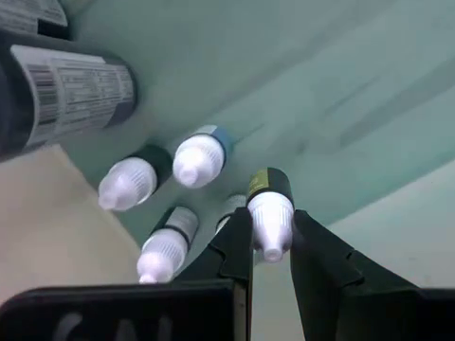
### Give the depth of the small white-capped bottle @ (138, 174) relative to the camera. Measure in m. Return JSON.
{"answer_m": 0.113}

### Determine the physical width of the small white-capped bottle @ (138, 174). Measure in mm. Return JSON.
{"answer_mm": 17}

